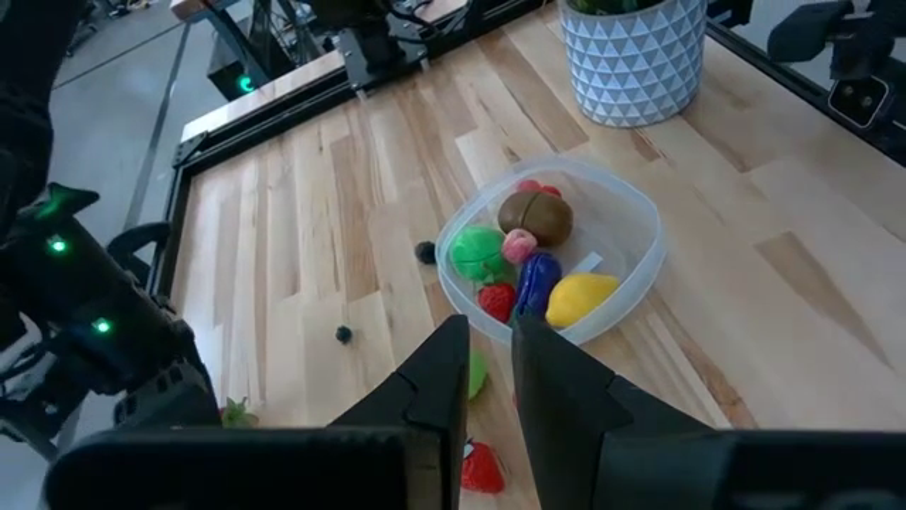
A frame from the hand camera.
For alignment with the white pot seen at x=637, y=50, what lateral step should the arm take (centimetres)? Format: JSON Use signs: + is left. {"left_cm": -15}
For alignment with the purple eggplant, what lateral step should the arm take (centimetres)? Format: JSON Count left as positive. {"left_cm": -6}
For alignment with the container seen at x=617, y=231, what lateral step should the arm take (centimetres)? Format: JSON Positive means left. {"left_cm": -13}
